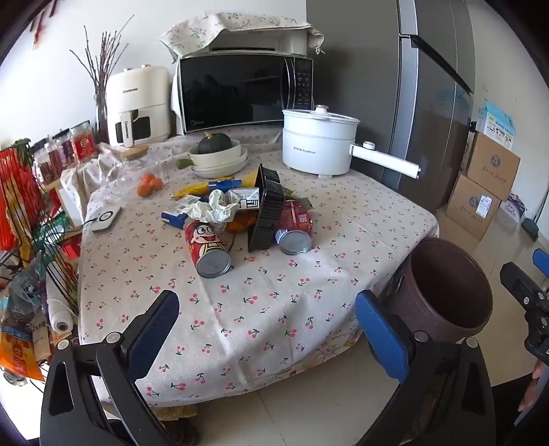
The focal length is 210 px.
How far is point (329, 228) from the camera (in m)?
0.38
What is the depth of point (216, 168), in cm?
53.0
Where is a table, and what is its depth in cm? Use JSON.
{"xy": [275, 309], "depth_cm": 24.8}
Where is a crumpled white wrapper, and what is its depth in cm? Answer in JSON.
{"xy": [214, 208], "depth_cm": 32.2}
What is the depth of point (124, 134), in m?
0.49
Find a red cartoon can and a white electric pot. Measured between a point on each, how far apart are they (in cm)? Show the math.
Red cartoon can: at (206, 249), depth ≈ 28.4 cm
White electric pot: at (317, 144), depth ≈ 51.9 cm
Offset in the image plane ≈ 33.8 cm
Depth offset = 51.9 − 28.4 = 23.5 cm
Straight-line distance = √(offset in the image plane² + depth offset²) = √(33.8² + 23.5²) = 41.2 cm
